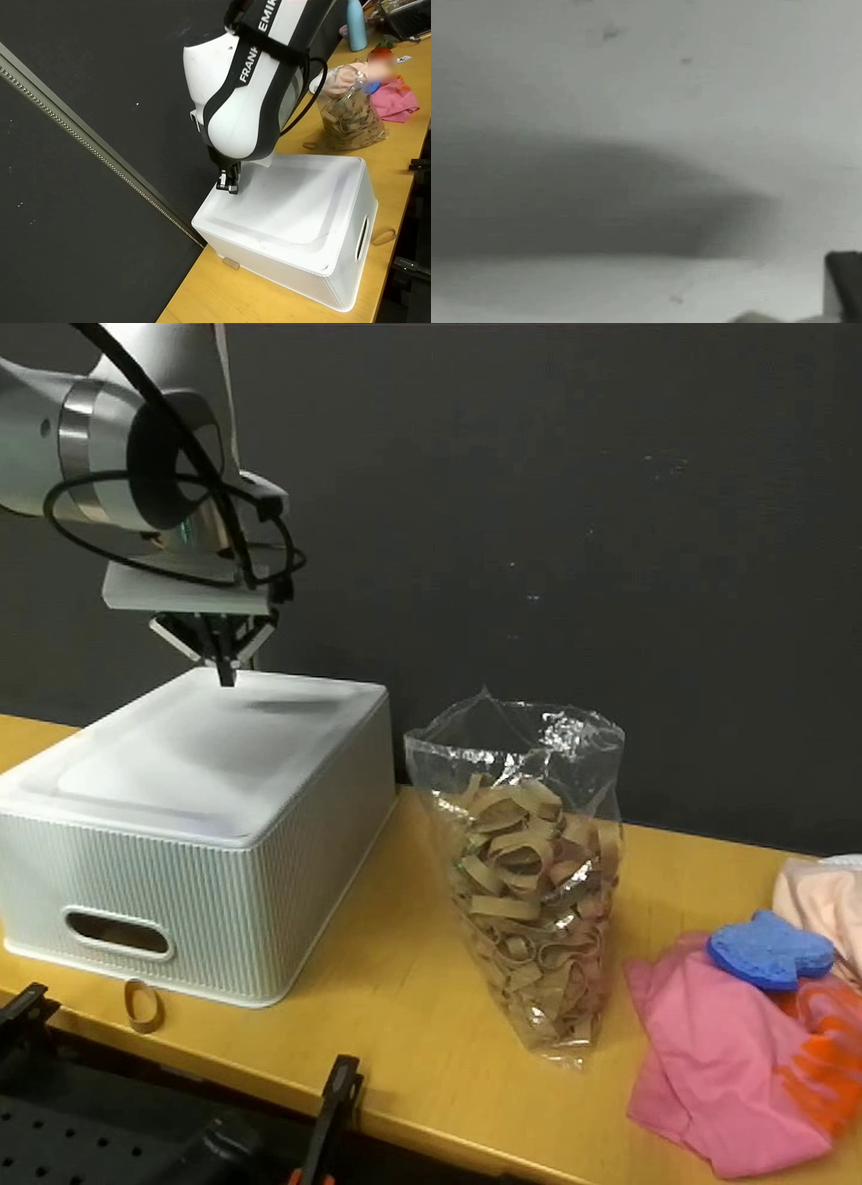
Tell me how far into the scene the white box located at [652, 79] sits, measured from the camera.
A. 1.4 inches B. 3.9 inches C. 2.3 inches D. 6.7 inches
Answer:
D
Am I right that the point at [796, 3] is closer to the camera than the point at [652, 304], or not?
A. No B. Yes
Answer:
B
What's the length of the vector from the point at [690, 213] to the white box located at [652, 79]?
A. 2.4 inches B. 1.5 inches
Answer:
B
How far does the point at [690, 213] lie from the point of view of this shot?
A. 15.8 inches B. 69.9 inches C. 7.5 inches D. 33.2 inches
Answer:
C
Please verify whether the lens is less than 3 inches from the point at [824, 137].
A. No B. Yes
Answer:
A
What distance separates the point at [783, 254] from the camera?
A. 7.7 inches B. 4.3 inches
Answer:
A
